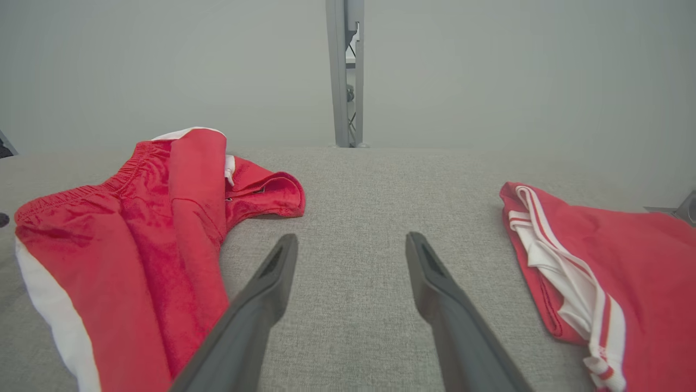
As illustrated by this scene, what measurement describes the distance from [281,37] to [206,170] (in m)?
0.438

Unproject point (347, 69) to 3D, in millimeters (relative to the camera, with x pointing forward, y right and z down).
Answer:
(614, 0, -285)

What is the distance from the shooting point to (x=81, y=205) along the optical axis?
220mm

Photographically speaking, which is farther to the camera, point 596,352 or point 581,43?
point 581,43

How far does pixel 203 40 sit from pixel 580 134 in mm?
891

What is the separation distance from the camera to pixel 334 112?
660mm

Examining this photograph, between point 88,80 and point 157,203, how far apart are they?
2.155ft

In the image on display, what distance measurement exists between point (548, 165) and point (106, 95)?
949mm

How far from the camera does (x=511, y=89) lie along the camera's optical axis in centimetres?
58.8

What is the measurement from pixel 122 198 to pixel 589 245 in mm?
406

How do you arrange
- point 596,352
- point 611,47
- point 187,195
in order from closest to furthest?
point 596,352
point 187,195
point 611,47

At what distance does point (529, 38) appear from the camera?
1.732 feet

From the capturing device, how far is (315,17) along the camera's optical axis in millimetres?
546

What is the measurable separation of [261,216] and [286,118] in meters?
0.471

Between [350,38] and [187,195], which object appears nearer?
[187,195]

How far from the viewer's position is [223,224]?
0.747ft

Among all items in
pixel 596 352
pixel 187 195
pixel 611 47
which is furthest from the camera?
pixel 611 47

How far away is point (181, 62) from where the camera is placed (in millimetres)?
606

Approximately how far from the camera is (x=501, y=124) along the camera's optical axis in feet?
2.091

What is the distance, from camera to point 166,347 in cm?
15.3

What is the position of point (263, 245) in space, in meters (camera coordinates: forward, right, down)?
(0.226, -0.070, 0.043)

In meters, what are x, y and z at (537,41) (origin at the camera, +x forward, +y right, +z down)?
(0.529, 0.385, -0.310)

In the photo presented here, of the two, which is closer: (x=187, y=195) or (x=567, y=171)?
(x=187, y=195)
